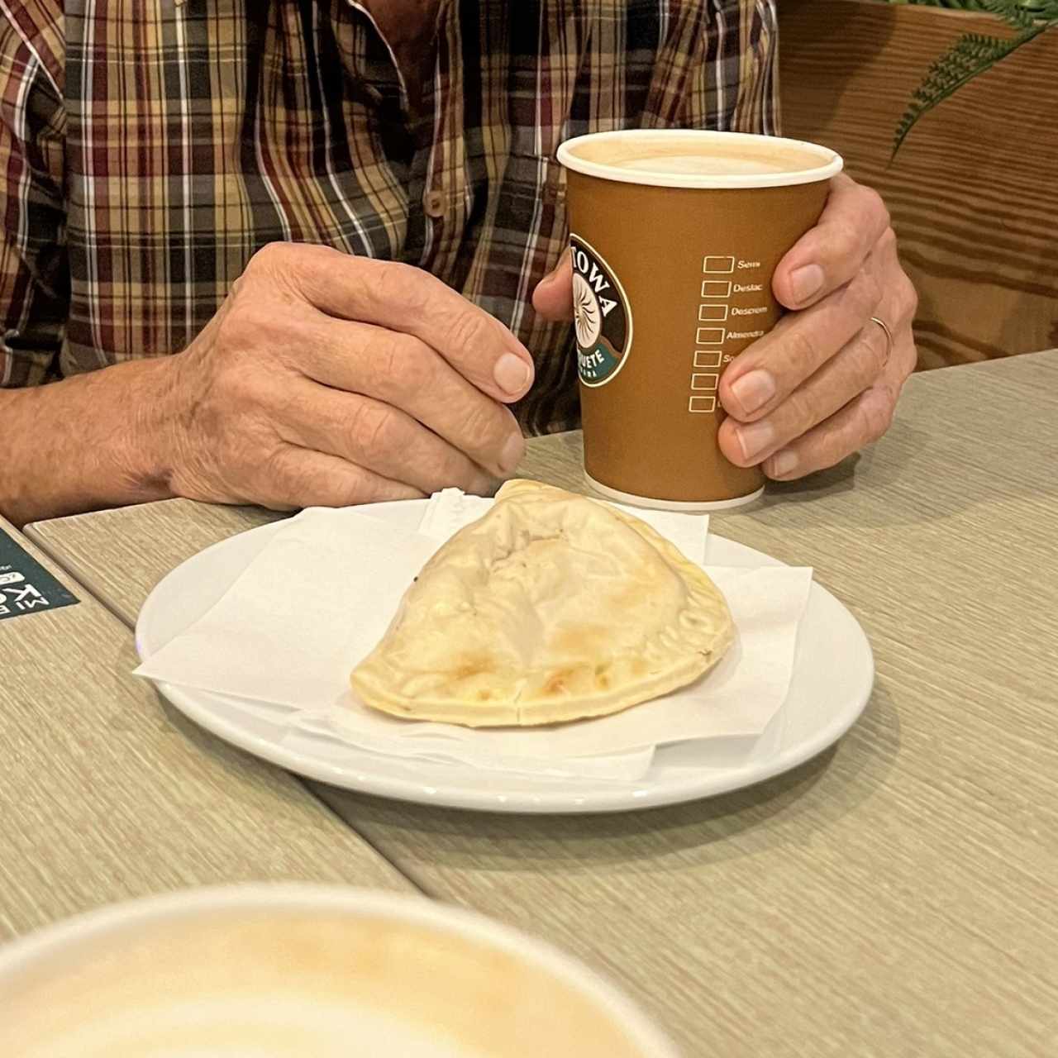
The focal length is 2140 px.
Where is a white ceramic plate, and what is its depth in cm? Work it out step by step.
Location: (507, 792)
Edges: (142, 654), (850, 722)
Apparent size = sqrt((850 - 142)^2 + (722 - 654)^2) = 711 px
Real size: about 18.5 cm
Depth = focal length * real size / apparent size = 2140 * 18.5 / 711 = 55.7 cm
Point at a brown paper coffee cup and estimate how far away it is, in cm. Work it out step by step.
Location: (679, 294)
Edges: (640, 503), (703, 132)
Apparent size = sqrt((703 - 640)^2 + (503 - 132)^2) = 376 px
Real size: about 12.8 cm
Depth = focal length * real size / apparent size = 2140 * 12.8 / 376 = 72.9 cm
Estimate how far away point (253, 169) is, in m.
0.938
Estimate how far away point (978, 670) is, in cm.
63.1
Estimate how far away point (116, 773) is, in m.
0.562
